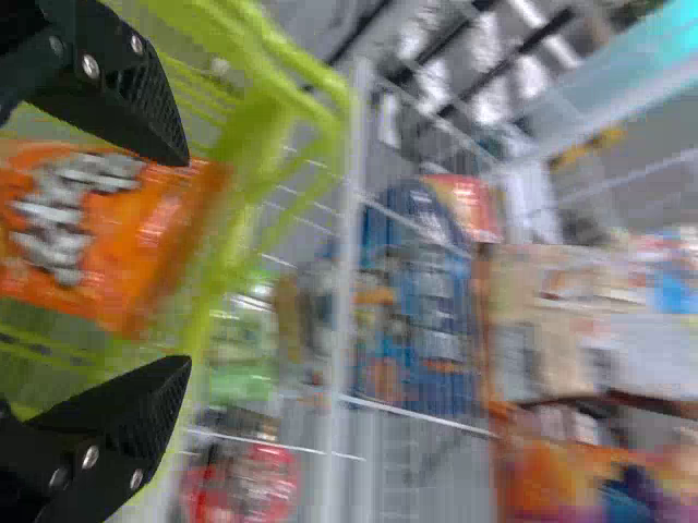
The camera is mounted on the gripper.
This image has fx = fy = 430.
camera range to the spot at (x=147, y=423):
0.134m
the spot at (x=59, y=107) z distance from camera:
0.118m
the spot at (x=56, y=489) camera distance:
0.097m
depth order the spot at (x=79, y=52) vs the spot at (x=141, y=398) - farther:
The spot at (x=141, y=398)
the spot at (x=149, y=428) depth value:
0.135m
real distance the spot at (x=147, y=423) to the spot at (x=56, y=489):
0.037m
